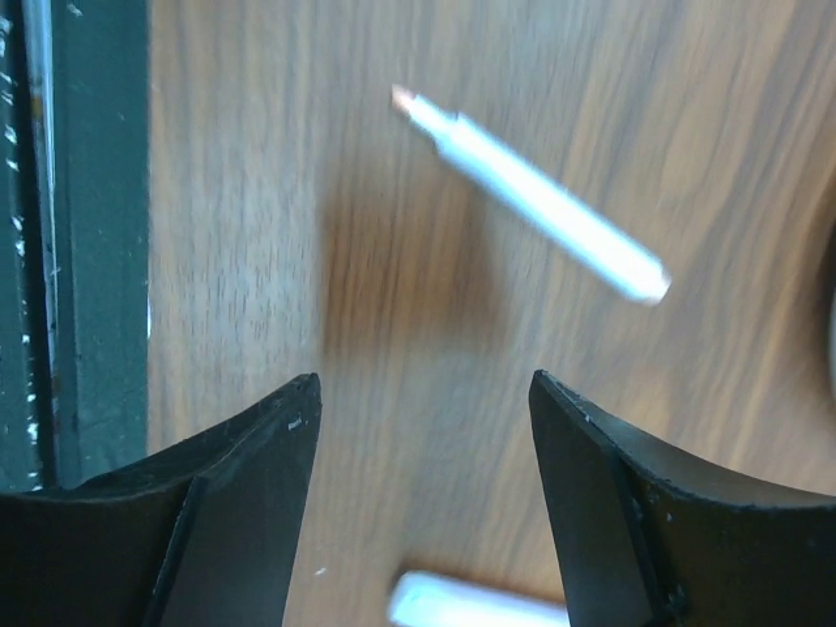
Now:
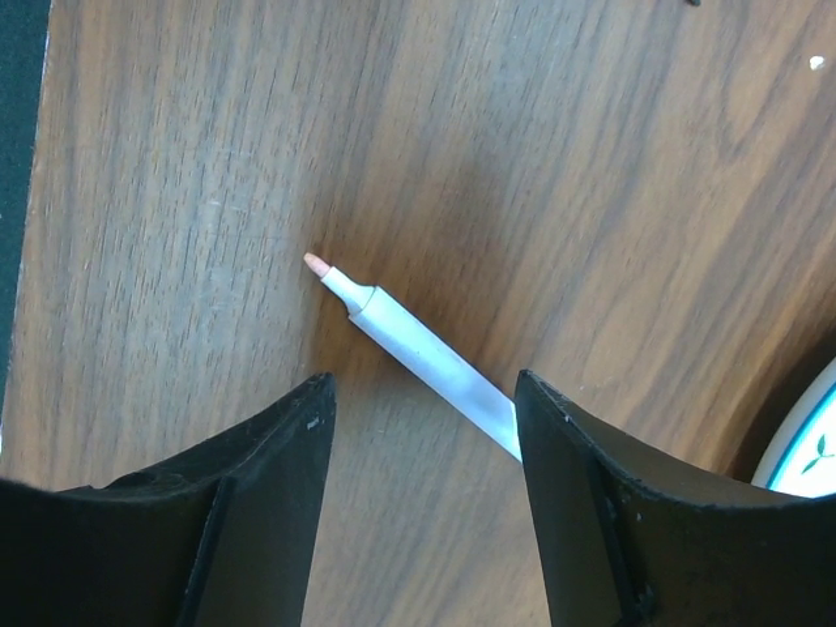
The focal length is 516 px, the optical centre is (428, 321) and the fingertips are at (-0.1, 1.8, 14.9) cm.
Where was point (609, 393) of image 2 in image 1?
[688, 203]
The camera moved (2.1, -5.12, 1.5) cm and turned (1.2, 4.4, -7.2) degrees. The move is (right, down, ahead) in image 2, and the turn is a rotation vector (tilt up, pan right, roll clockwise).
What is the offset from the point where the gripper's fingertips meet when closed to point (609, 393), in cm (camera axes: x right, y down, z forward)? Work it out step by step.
Match in image 1: (688, 203)
Lens distortion: small
Corrected for the turn = (688, 203) rotated by (-1.2, -4.4, 7.2) degrees = (651, 248)
Shift in y = 248 - 393 = -145 px
Pixels from centre = 248 - 321 = -73 px
Depth = (focal length × move down - pixels from centre × move ahead) / shift = (516 × (-5.12) - (-73) × 1.5) / (-145) = (-2641.92 - (-109.5)) / (-145) = -2532.42 / (-145) = 17.5 cm
Right of the camera = (x - centre x) × depth / focal length = (609 - 428) × 17.5 / 516 = 6.1 cm
Down from the camera = (y - centre y) × depth / focal length = (393 - 321) × 17.5 / 516 = 2.4 cm
Offset = (right, down, depth) - fingertips = (6.1, 2.4, 17.5) - (-0.1, 1.8, 14.9) = (6.2, 0.6, 2.6) cm
Between the fingers? no
